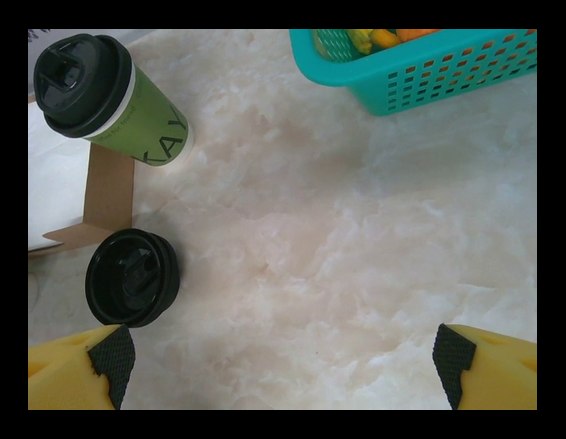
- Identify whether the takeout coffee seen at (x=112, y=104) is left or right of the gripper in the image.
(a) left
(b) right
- a
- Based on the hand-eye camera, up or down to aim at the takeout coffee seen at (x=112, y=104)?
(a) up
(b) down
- a
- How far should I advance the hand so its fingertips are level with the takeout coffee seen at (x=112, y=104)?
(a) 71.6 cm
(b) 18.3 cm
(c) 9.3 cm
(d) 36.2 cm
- b
